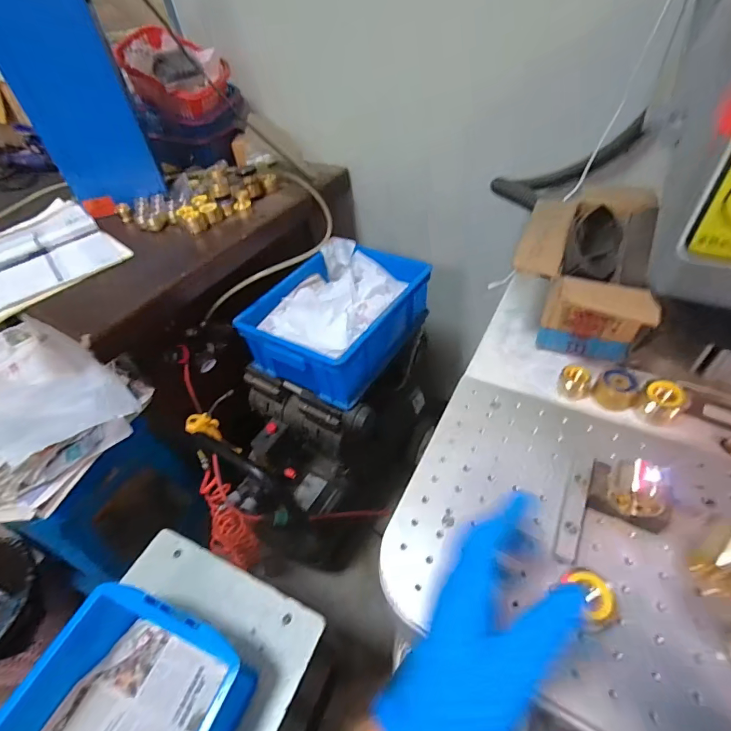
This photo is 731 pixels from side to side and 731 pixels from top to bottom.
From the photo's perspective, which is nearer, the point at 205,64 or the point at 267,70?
the point at 205,64

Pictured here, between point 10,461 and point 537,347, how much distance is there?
0.82 metres

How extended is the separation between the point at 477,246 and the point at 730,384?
0.55m

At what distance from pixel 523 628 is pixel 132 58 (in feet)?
3.82

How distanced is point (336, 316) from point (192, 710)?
0.66 m

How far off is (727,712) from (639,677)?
53 mm

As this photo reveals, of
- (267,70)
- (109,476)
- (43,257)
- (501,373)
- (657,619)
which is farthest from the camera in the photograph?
(267,70)

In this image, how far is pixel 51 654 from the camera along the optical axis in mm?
502

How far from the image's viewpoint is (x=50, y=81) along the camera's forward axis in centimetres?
72.3

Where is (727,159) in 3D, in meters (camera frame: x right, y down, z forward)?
(0.108, -0.062, 0.121)

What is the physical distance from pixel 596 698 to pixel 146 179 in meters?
1.06

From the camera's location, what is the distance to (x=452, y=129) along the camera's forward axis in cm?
81.6

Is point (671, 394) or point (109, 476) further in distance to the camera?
point (109, 476)

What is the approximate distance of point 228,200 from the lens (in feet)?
2.71

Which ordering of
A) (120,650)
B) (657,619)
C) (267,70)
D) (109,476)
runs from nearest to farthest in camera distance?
(657,619), (120,650), (109,476), (267,70)

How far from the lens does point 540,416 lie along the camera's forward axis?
0.45 metres

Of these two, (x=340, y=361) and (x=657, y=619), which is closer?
(x=657, y=619)

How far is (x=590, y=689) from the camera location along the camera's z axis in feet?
0.96

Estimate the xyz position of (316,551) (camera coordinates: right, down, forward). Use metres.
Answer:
(-0.114, 0.432, 0.936)

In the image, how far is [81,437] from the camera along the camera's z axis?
0.71 m

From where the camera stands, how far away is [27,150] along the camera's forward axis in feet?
3.96

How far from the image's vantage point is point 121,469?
86.6cm

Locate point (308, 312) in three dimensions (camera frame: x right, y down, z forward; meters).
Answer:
(-0.118, -0.109, 0.837)
